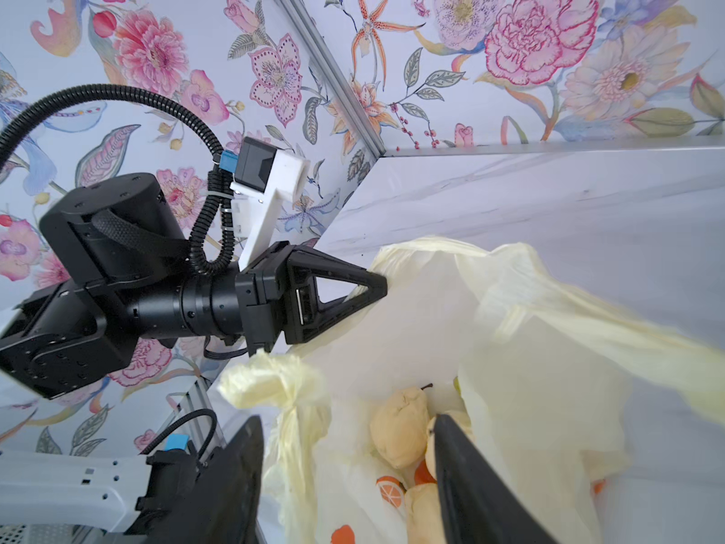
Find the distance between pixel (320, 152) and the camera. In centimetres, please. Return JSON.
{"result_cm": 79.3}
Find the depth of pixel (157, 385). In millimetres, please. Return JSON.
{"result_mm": 693}
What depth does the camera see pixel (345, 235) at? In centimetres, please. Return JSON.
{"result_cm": 72.1}
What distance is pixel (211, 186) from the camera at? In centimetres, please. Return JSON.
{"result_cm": 21.7}
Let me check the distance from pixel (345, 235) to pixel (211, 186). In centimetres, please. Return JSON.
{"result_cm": 50.9}
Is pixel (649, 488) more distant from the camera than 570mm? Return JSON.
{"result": false}
